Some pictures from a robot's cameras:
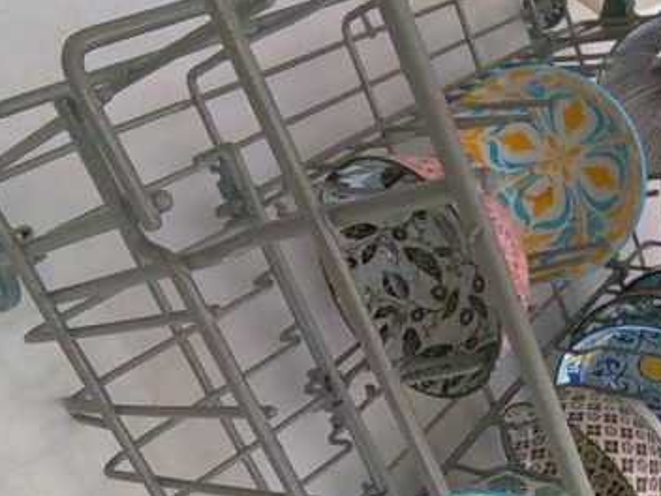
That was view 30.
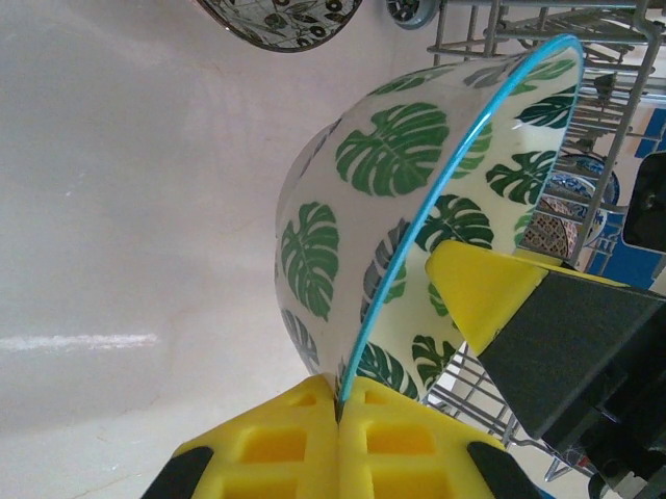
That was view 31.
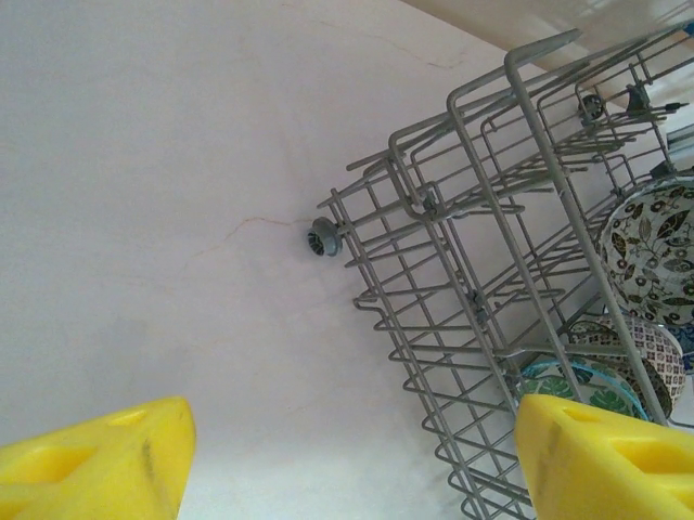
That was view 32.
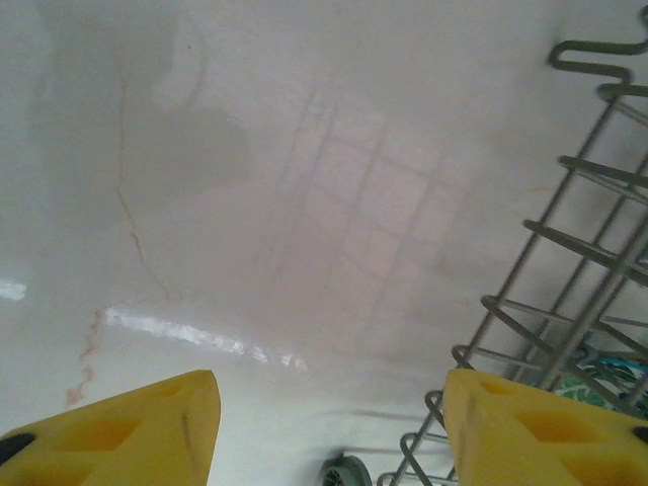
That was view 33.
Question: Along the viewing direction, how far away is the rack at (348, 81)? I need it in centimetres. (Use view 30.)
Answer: About 43.1 centimetres.

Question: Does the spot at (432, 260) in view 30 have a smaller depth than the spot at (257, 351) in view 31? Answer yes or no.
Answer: No.

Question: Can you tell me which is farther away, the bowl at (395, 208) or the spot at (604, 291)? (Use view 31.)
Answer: The spot at (604, 291).

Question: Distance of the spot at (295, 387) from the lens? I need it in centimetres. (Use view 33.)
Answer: About 20.4 centimetres.

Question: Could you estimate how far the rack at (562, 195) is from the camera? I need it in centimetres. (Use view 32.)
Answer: About 18.1 centimetres.

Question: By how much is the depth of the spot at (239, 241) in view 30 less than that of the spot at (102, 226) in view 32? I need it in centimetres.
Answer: 14.4 centimetres.

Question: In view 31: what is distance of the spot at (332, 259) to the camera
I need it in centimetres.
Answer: About 8.3 centimetres.

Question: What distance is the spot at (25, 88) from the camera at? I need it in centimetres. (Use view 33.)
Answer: About 11.1 centimetres.

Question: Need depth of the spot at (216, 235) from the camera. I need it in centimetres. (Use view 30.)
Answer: About 35.2 centimetres.

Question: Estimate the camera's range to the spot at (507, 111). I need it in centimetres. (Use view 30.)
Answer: About 41.6 centimetres.

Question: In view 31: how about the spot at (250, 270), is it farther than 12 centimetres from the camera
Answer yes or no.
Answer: Yes.

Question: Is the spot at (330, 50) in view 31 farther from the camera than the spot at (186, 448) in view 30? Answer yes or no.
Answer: No.

